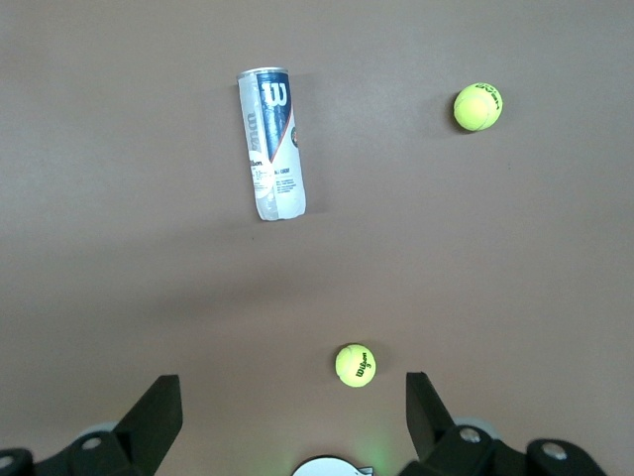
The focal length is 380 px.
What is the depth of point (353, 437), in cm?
72.4
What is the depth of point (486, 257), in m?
0.643
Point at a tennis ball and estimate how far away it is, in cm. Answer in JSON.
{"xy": [478, 101], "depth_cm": 54.1}
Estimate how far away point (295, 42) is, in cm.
56.3
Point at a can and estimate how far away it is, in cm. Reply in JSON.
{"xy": [264, 88], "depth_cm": 51.2}
